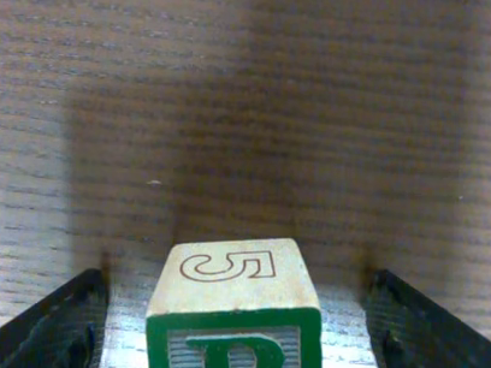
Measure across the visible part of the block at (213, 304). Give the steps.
Physical size ≈ 2.9 cm
Endpoints: (149, 304), (318, 304)
Size in the image = 318 − 149 = 169 px
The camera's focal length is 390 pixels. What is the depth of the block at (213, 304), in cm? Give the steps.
Depth = focal length × physical size / size in the image = 390 × 2.9 / 169 = 6.7 cm
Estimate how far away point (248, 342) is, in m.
0.065
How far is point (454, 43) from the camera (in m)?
0.087
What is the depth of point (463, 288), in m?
0.097
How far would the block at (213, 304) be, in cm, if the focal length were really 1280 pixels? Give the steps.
Depth = focal length × physical size / size in the image = 1280 × 2.9 / 169 = 22.0 cm
